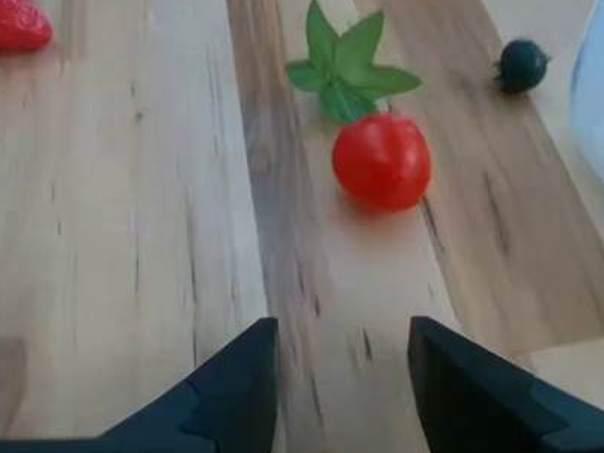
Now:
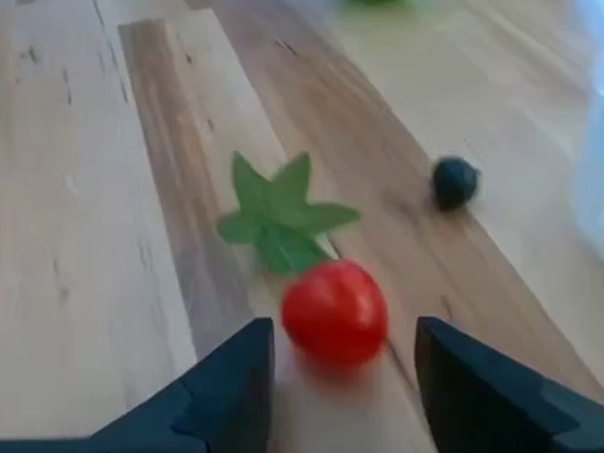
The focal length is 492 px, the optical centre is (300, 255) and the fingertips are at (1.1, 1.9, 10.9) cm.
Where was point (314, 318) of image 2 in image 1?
[361, 162]
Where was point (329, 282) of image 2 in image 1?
[381, 132]
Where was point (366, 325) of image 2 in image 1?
[408, 178]
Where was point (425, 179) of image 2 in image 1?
[492, 59]
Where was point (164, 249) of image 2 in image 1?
[233, 89]
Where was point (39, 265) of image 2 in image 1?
[119, 89]
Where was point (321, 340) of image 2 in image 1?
[365, 184]
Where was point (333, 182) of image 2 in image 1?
[401, 50]
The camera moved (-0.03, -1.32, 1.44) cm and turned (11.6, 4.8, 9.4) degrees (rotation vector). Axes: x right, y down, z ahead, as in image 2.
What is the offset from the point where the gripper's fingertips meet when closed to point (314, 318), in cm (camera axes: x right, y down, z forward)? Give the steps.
In image 1: (361, 162)
Lens distortion: small
With the camera's turn undone = (361, 162) rotated by (-11.6, -4.8, -9.4) degrees = (311, 257)
Shift in y = 257 - 318 = -61 px
Pixels from centre = 257 - 255 = 2 px
Depth = (focal length * move down - pixels from centre * move ahead) / shift = (492 * (-1.32) - 2 * 1.44) / (-61) = (-649.44 - 2.88) / (-61) = -652.32 / (-61) = 10.7 cm
Right of the camera = (x - centre x) * depth / focal length = (314 - 300) * 10.7 / 492 = 0.3 cm
Down from the camera = (y - centre y) * depth / focal length = (318 - 255) * 10.7 / 492 = 1.4 cm
From the fingertips = (right, down, depth) - fingertips = (0.3, 1.4, 10.7) - (1.1, 1.9, 10.9) = (-0.8, -0.5, -0.2) cm
Between the fingers? yes
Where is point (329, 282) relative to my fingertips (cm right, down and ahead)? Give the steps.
In image 1: (381, 132)
Lens distortion: small
With the camera's turn undone = (381, 132) rotated by (-11.6, -4.8, -9.4) degrees = (325, 227)
Shift in y = 227 - 282 = -55 px
Pixels from centre = 227 - 255 = -28 px
Depth = (focal length * move down - pixels from centre * move ahead) / shift = (492 * (-1.32) - (-28) * 1.44) / (-55) = (-649.44 - (-40.32)) / (-55) = -609.12 / (-55) = 11.1 cm
Right of the camera = (x - centre x) * depth / focal length = (329 - 300) * 11.1 / 492 = 0.7 cm
Down from the camera = (y - centre y) * depth / focal length = (282 - 255) * 11.1 / 492 = 0.6 cm
From the fingertips = (right, down, depth) - fingertips = (0.7, 0.6, 11.1) - (1.1, 1.9, 10.9) = (-0.4, -1.3, 0.2) cm
Between the fingers? maybe
